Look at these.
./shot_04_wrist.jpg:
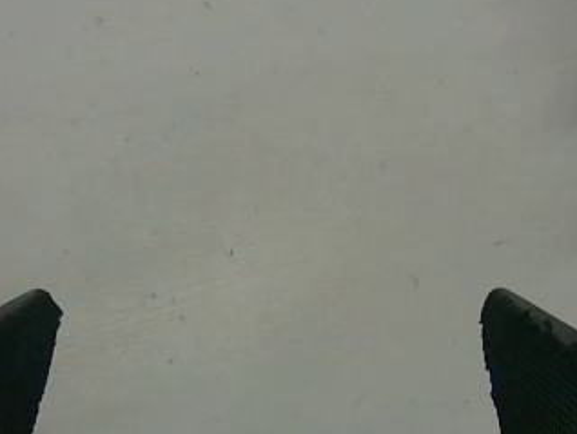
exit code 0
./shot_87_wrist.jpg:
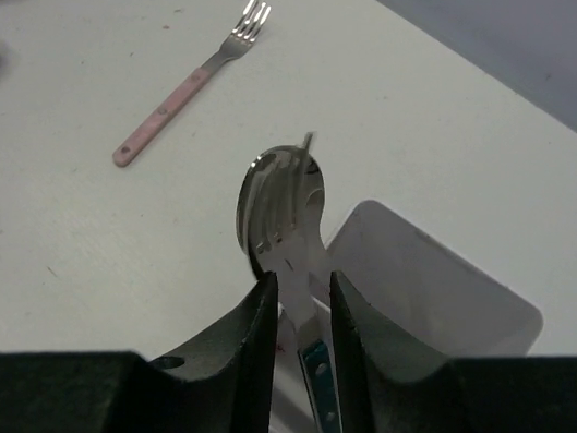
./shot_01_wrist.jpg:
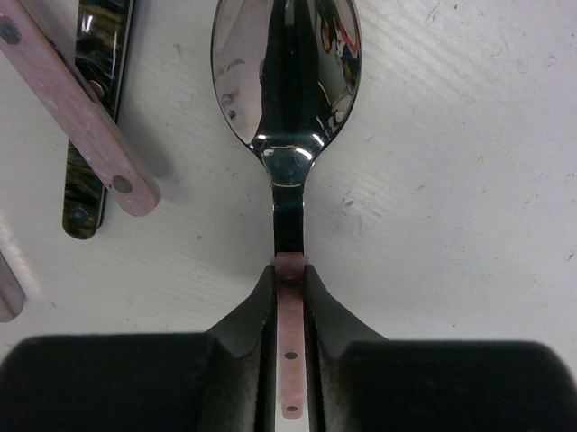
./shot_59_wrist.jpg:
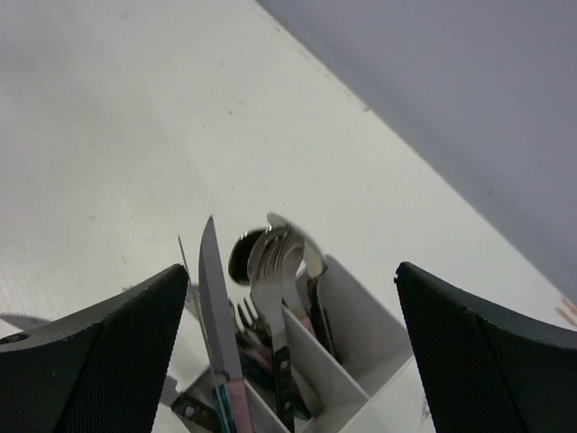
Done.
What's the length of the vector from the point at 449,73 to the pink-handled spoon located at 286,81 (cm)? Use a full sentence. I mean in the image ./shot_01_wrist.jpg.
Going straight from the point at 449,73 to the pink-handled spoon located at 286,81 covers 5.2 cm.

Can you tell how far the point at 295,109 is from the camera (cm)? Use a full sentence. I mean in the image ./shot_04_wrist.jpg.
The point at 295,109 has a depth from the camera of 38.4 cm.

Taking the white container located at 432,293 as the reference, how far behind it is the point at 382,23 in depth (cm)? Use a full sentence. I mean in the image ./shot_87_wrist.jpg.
Subtracting the depth of the white container located at 432,293 from that of the point at 382,23 gives 26.3 cm.

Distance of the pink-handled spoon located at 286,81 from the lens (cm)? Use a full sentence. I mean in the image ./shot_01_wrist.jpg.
Relative to the camera, the pink-handled spoon located at 286,81 sits at a depth of 10.0 cm.

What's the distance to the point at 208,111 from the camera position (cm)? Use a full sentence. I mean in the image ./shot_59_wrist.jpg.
The distance between the camera and the point at 208,111 comes out to 49.5 cm.

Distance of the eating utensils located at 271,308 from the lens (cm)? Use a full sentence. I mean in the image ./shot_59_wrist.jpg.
The eating utensils located at 271,308 sit 25.0 cm from the camera.

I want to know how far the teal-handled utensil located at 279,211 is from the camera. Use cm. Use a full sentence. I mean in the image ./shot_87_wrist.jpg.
Judging by eye, the teal-handled utensil located at 279,211 is 14.4 cm from the camera.

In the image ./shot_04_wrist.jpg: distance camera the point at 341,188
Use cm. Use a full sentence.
The point at 341,188 lies at roughly 37.9 cm from the camera.

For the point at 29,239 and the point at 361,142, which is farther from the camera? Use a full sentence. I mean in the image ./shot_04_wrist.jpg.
From the camera's viewpoint, the farther of the point at 29,239 and the point at 361,142 is the point at 361,142.

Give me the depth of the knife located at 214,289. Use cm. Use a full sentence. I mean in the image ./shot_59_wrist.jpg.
Looking through the camera, the knife located at 214,289 is about 18.7 cm away.

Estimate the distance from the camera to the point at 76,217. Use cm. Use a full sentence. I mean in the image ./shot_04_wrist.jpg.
The estimated depth of the point at 76,217 from the camera is 32.9 cm.

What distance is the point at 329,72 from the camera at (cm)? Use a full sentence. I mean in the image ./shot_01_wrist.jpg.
The estimated depth of the point at 329,72 from the camera is 10.0 cm.

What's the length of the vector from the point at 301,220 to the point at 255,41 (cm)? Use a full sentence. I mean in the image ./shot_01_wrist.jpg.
The actual distance between the point at 301,220 and the point at 255,41 is close to 5.9 cm.

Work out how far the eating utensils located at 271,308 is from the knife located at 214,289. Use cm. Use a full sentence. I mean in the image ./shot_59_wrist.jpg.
A straight line from the eating utensils located at 271,308 to the knife located at 214,289 would be 7.3 cm long.

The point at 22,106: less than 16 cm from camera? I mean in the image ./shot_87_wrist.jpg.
No.

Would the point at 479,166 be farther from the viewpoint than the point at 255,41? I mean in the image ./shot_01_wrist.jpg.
Yes.

